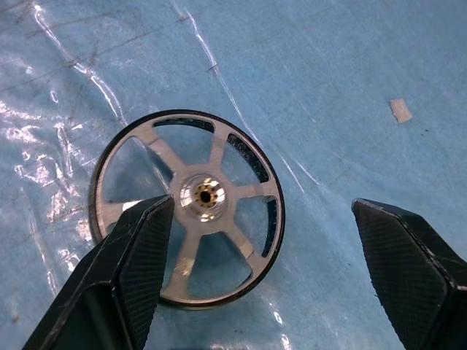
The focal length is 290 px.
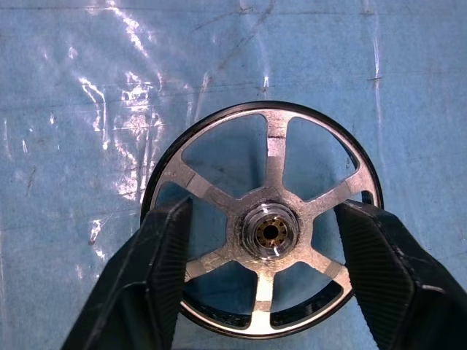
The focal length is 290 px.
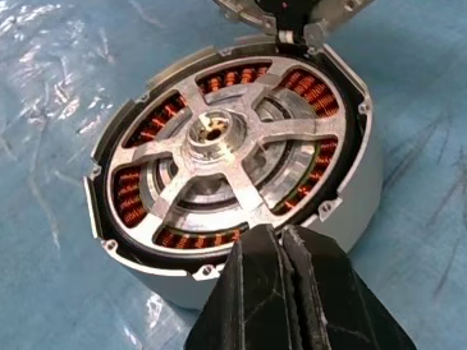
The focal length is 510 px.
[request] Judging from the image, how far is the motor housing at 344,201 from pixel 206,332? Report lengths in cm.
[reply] 6.8cm
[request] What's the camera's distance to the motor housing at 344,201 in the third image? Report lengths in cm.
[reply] 13.0cm
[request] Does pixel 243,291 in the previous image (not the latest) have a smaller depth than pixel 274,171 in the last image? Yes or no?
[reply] yes
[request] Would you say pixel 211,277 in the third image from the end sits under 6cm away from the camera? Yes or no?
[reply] no
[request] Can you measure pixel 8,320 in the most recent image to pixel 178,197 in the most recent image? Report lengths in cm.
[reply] 9.7cm
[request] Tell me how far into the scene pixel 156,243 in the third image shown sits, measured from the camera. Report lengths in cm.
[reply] 14.0cm
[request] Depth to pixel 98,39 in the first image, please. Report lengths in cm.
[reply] 15.0cm
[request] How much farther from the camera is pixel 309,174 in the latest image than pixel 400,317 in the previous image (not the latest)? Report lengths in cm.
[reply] 7.3cm
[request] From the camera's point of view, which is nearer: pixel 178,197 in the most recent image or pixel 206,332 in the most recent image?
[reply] pixel 206,332 in the most recent image
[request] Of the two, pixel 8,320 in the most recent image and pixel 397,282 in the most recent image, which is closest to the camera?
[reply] pixel 397,282 in the most recent image
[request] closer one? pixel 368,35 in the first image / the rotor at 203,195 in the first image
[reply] the rotor at 203,195 in the first image
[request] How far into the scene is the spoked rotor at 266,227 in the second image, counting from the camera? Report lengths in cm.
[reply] 9.5cm
